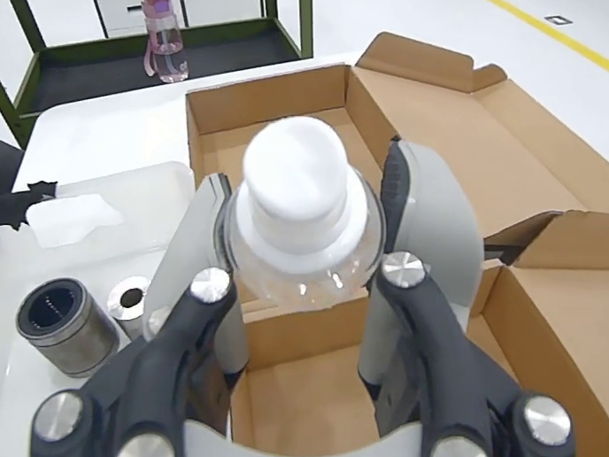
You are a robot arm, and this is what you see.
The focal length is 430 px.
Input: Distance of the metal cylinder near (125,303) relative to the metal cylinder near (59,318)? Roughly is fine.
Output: 6 cm
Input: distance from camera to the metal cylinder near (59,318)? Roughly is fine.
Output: 34 cm
